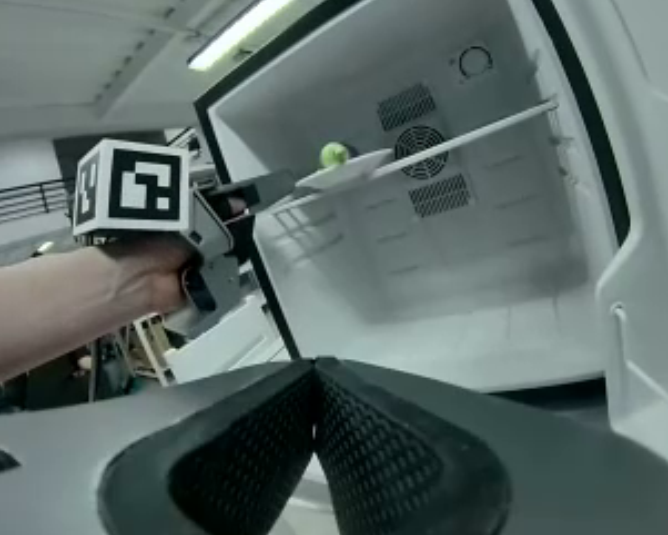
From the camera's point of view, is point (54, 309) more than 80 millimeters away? yes
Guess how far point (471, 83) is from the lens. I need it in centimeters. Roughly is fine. 40 centimeters
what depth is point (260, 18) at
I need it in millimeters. 1944 millimeters
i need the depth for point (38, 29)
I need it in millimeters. 1424 millimeters
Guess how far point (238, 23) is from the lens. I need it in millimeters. 1909 millimeters
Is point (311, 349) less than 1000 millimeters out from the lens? yes
